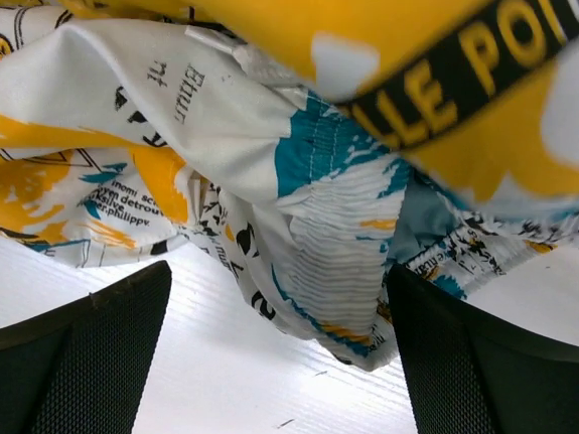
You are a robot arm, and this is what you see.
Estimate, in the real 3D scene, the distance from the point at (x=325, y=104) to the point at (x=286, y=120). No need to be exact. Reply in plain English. approx 1 cm
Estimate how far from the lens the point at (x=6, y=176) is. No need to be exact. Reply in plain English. Estimated at 14 cm.
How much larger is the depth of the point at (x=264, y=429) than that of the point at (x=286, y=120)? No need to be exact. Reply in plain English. 11 cm, approximately.
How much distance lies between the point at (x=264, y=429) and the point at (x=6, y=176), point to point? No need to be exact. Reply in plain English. I'd say 17 cm.
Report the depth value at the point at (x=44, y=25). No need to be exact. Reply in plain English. About 11 cm.
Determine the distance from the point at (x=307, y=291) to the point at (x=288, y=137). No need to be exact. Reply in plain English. About 5 cm, straight-line.
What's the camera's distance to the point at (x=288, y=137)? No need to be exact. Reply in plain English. Depth: 10 cm.
